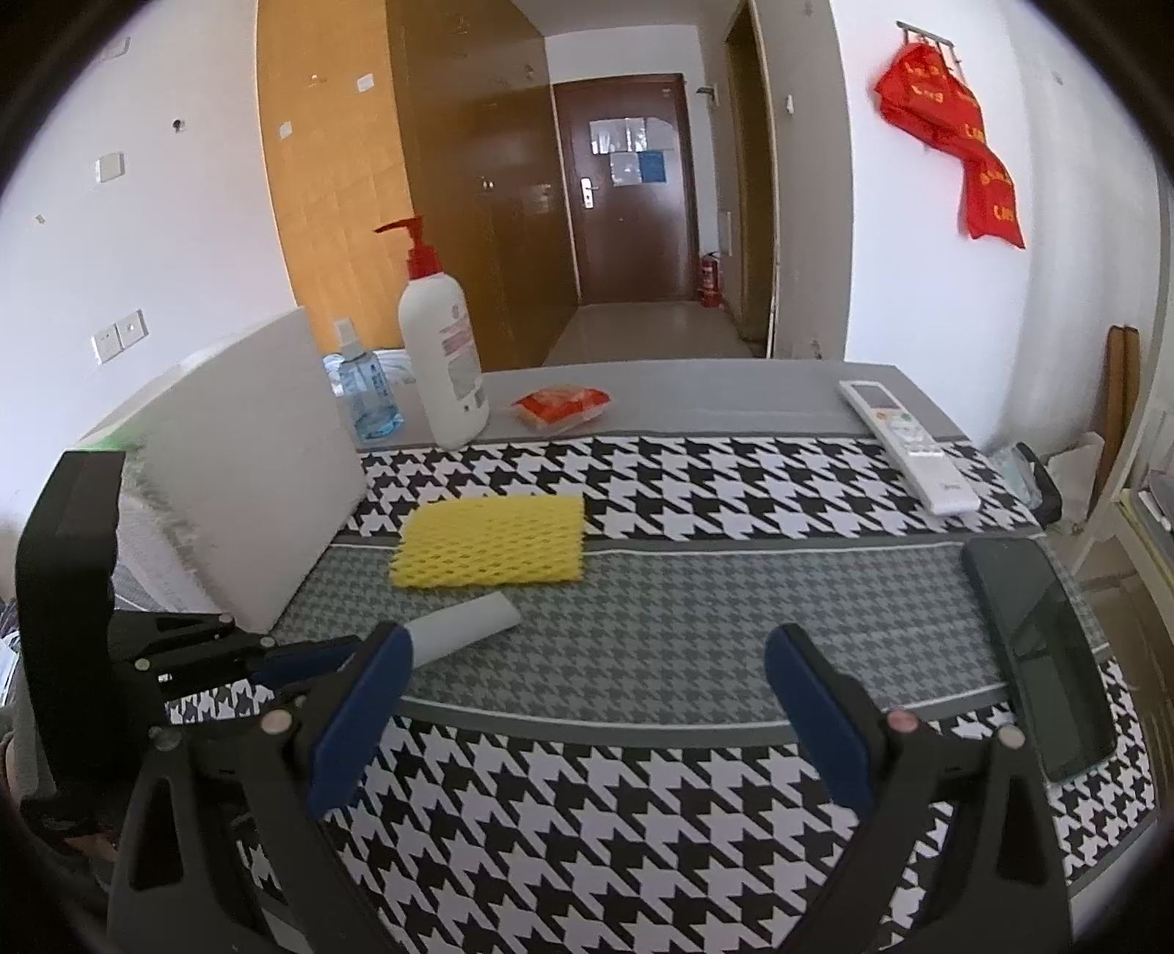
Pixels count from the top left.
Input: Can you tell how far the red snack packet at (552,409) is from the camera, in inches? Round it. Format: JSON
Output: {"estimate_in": 14}
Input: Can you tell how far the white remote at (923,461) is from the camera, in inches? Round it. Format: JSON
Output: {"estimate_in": 10}
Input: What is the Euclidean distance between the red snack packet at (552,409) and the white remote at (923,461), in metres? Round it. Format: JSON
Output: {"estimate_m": 0.29}
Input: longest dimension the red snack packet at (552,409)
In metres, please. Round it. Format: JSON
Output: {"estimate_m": 0.07}
